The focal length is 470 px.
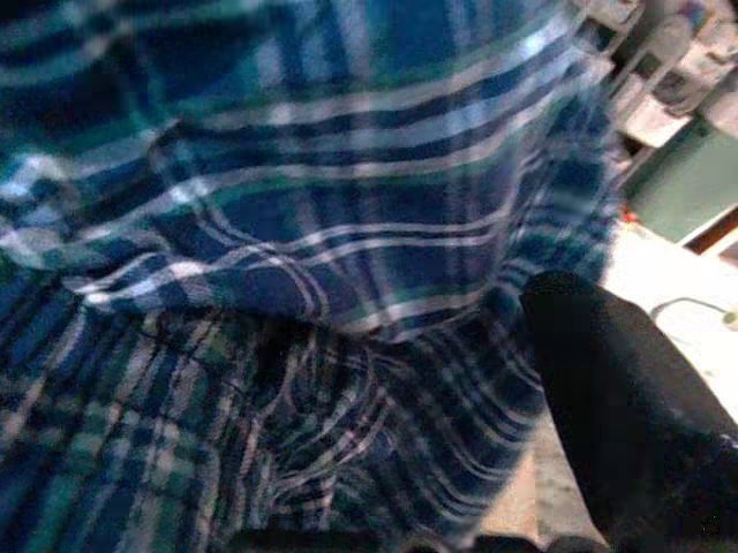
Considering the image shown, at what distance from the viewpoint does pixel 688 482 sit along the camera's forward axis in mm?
70

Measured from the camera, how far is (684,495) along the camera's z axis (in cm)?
7.1

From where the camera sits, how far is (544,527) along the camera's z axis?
0.922m

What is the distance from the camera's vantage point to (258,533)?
6.3 cm
